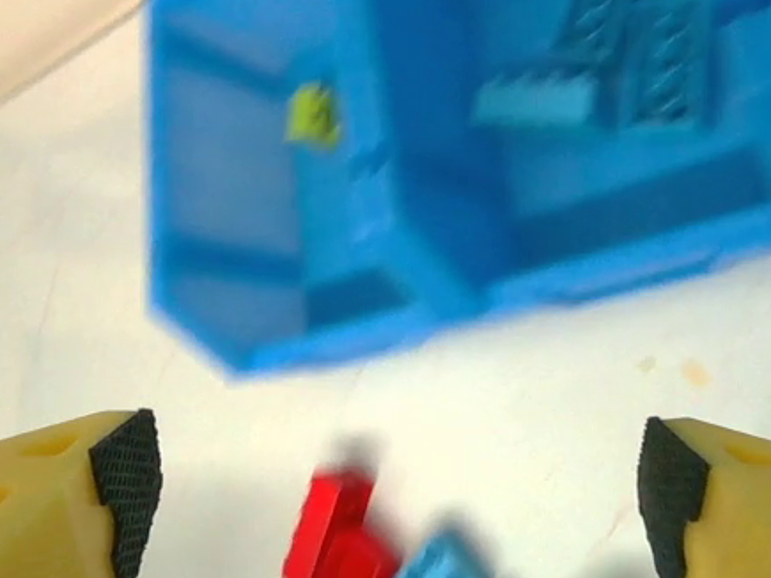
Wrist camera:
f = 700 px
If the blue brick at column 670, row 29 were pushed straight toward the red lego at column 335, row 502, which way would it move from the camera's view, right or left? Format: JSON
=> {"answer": "left"}
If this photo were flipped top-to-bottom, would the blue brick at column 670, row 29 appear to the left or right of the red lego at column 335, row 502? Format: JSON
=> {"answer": "right"}
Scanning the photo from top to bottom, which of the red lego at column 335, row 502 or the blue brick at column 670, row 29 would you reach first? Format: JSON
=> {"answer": "the blue brick"}
